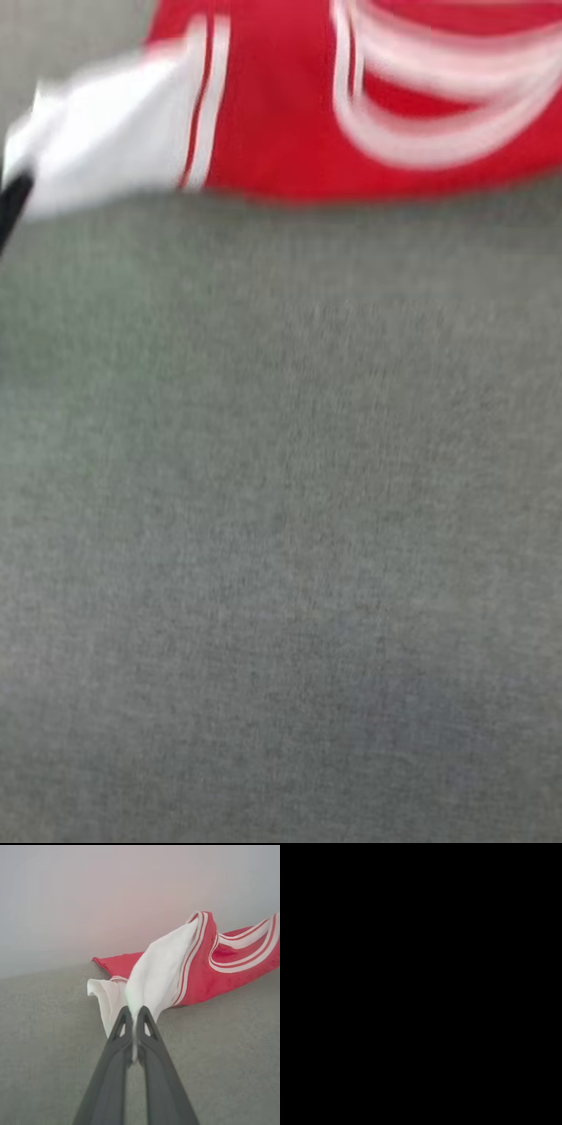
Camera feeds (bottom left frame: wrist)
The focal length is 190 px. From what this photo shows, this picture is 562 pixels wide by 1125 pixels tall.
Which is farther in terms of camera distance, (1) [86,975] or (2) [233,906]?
(2) [233,906]

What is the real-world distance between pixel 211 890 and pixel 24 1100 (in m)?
0.491

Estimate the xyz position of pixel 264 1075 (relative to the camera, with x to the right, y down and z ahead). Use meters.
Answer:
(0.131, 0.095, 0.201)

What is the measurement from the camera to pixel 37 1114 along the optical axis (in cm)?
17.6

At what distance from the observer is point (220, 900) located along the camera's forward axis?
1.484 feet

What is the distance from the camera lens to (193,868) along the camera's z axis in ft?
1.223

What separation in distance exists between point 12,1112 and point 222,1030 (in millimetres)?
237

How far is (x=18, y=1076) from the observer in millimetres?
198

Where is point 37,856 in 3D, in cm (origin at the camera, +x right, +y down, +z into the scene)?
(-16.1, -20.1, 28.4)

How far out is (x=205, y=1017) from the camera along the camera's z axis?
244 millimetres

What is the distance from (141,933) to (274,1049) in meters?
0.346

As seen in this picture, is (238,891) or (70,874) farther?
(238,891)

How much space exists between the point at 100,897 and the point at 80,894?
3.7cm

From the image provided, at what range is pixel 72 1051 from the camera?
8.47 inches

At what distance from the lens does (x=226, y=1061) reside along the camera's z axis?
0.209 meters

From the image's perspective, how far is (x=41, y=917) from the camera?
362mm

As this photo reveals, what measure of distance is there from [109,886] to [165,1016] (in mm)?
267

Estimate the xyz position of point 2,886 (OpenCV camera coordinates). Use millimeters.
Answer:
(-229, -164, 301)

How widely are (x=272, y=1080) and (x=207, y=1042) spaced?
74 millimetres

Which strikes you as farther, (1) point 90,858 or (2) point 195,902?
(2) point 195,902

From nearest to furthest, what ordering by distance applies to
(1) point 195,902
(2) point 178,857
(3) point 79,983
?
(3) point 79,983 → (2) point 178,857 → (1) point 195,902

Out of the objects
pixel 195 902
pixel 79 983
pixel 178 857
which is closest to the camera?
pixel 79 983

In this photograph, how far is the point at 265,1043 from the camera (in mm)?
223
